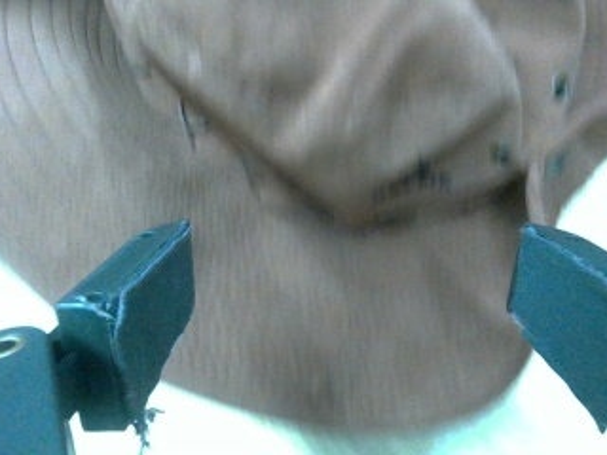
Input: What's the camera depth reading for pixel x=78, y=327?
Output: 2.5 inches.
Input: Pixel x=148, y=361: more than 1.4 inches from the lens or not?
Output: Yes.
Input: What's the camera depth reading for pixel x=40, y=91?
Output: 7.0 inches.
